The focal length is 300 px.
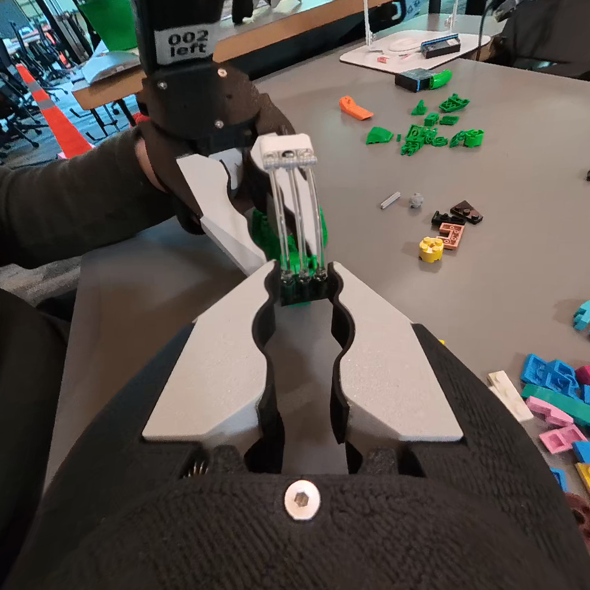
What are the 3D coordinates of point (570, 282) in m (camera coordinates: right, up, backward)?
(0.168, 0.008, -0.177)

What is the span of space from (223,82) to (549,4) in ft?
1.766

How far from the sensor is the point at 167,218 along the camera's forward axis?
316 millimetres

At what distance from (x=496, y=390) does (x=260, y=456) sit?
0.123 meters

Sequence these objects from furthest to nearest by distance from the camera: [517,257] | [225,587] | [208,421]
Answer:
[517,257]
[208,421]
[225,587]

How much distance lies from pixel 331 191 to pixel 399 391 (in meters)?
0.262

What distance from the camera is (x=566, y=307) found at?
0.169 metres

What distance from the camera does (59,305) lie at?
15.84 inches

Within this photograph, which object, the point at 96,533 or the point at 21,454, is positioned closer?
the point at 96,533

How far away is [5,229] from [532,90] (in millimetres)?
578

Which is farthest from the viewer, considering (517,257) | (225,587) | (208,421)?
(517,257)

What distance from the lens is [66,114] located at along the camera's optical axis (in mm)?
4060

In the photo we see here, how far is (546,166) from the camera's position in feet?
0.813

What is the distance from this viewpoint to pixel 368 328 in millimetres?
92

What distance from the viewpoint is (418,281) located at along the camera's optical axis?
20.6 centimetres

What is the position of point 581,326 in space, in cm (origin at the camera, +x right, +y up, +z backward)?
(15.3, -1.6, -15.6)

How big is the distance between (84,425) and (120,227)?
0.189 meters

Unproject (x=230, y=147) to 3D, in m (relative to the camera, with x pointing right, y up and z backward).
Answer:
(-0.044, 0.103, -0.209)

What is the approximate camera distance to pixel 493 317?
0.577ft

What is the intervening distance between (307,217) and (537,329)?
0.475 ft

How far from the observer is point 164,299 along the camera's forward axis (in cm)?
25.7

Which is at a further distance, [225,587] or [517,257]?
[517,257]
